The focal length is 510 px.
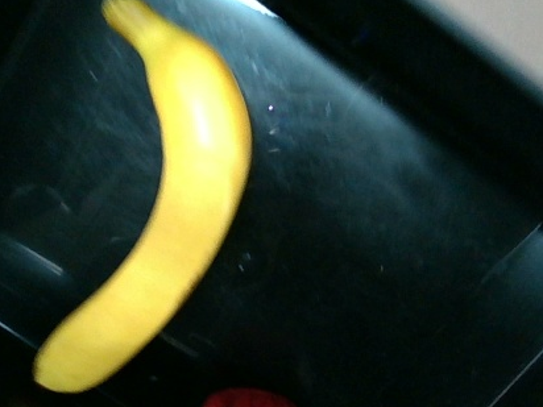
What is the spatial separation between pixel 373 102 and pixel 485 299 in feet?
0.366

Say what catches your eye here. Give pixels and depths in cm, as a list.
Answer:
- banana (165, 207): 21.4 cm
- box (382, 241): 24.9 cm

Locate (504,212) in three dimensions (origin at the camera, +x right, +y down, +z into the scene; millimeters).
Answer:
(109, 5, 243)

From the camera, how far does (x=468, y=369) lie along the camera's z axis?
25.9 centimetres

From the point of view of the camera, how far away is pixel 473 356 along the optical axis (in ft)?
0.844

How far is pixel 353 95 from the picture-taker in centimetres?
23.6

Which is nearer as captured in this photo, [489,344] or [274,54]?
[274,54]

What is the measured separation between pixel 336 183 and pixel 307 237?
30 millimetres

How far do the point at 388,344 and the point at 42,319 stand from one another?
0.182m

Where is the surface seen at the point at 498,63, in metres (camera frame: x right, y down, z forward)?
(0.061, -0.037, 0.141)

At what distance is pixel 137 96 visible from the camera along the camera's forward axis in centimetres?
24.1

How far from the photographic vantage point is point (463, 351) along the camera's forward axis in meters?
0.257

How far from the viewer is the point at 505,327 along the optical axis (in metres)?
0.254

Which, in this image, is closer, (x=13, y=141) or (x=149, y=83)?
(x=149, y=83)

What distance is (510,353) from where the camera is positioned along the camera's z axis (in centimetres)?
25.6

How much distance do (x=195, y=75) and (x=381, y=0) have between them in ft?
0.267

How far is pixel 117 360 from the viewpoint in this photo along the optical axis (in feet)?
0.767

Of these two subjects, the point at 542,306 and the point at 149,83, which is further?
the point at 542,306
